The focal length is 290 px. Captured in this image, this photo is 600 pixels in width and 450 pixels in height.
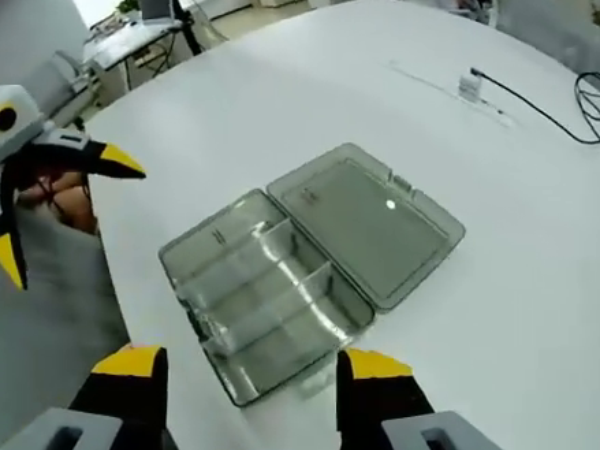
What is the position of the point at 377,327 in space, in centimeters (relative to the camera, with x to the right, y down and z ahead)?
(6.9, 8.6, 23.0)

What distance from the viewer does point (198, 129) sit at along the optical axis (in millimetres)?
442

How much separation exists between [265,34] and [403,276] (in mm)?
769

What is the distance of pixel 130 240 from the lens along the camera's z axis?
0.321m

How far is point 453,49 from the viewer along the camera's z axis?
0.526 meters

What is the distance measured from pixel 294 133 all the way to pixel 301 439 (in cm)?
36.3

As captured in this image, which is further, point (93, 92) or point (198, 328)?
point (93, 92)

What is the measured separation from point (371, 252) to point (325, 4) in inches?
160.34

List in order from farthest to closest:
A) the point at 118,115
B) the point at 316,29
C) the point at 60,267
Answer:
1. the point at 316,29
2. the point at 118,115
3. the point at 60,267

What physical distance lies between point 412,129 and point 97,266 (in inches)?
18.26

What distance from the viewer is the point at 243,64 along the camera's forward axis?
0.578 meters

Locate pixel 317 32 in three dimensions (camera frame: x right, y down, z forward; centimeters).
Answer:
(6.8, -51.4, 65.3)

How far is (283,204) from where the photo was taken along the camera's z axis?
10.90 inches

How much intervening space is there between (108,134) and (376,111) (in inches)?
21.30

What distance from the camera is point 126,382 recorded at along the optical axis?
68 millimetres

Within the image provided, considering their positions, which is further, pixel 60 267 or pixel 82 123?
pixel 82 123

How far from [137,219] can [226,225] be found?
0.157 metres

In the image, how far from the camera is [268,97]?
46.4 cm

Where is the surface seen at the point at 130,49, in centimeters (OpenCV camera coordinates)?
(-44.7, -49.2, 58.9)

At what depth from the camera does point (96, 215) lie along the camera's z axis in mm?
359

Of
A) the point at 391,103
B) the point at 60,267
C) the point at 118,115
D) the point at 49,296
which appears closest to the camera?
the point at 49,296

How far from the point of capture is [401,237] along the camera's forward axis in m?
0.250

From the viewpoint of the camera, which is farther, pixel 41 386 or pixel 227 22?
pixel 227 22
